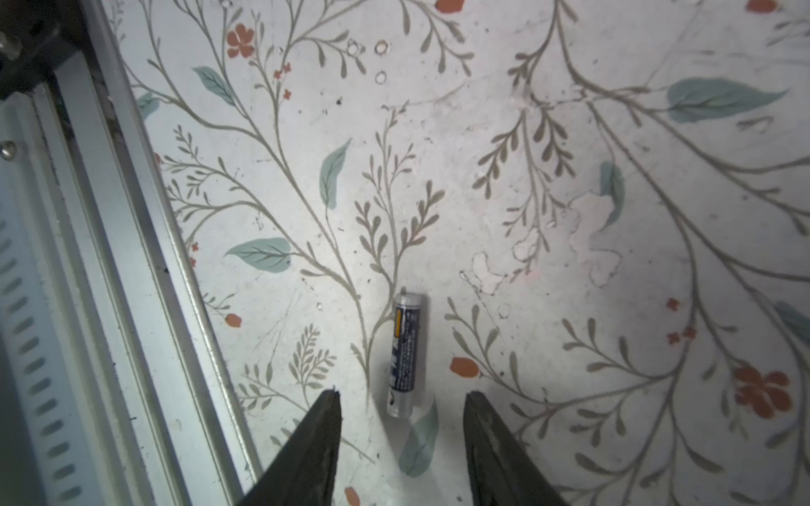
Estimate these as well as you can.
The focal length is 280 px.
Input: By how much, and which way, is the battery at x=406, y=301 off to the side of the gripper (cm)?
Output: Right: 0.3 centimeters.
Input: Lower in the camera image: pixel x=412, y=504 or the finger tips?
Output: Pixel x=412, y=504.
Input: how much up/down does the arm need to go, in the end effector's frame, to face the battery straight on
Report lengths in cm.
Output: Up: 2.0 centimeters.
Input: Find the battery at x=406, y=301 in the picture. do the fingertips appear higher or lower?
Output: Lower.
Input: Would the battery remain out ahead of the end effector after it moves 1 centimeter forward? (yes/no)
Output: Yes.
